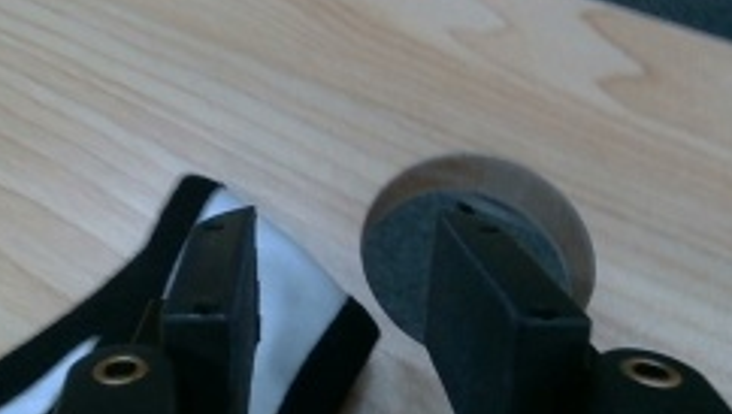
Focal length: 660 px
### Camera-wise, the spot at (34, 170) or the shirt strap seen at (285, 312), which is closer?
shirt strap seen at (285, 312)

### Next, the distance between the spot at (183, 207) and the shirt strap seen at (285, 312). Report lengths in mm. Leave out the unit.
47

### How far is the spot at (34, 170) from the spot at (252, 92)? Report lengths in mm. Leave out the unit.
57

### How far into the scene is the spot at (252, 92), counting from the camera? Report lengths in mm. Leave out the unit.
166

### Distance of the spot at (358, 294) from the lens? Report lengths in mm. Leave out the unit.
136

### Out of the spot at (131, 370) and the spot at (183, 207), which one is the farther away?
spot at (183, 207)

